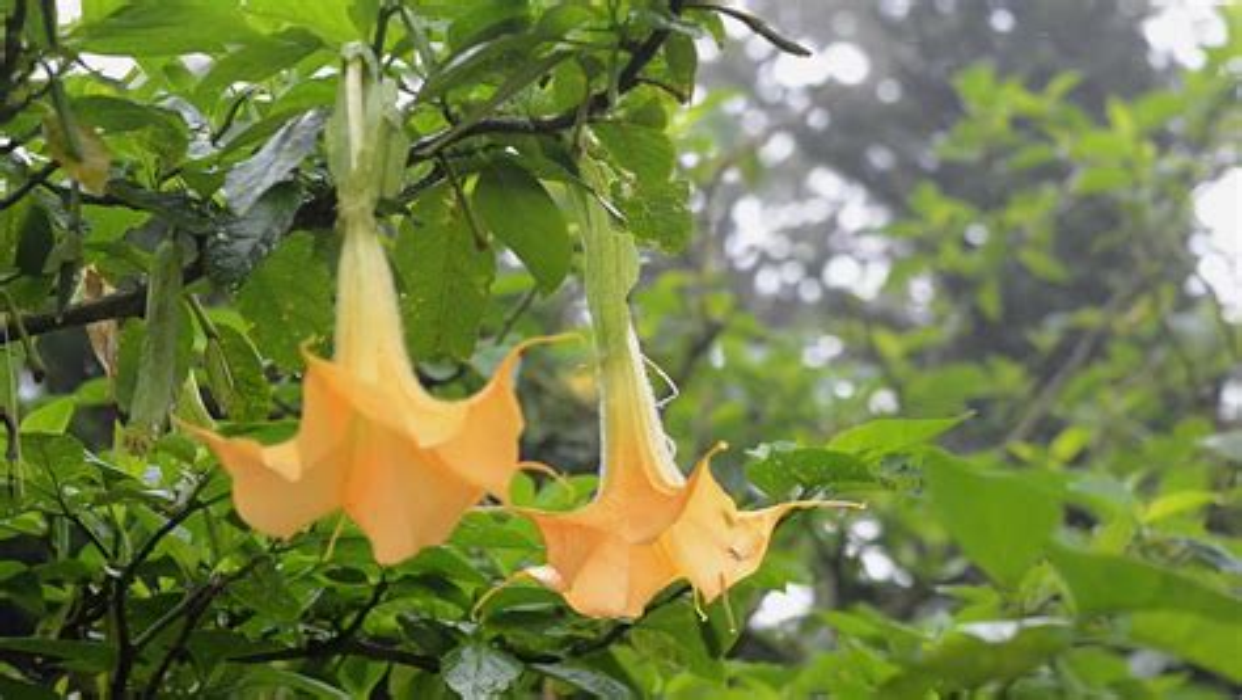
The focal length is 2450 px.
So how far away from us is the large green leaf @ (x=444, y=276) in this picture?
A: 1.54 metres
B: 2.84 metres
A

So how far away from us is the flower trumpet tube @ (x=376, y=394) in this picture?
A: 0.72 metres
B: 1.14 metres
B

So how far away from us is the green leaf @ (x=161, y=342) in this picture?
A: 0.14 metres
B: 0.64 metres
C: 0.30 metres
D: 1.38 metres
D

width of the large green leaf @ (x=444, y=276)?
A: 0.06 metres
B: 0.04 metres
A

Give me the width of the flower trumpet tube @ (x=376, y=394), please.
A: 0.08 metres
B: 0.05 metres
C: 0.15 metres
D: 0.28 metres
C

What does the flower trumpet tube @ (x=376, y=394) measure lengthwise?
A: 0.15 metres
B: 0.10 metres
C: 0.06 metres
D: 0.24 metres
D

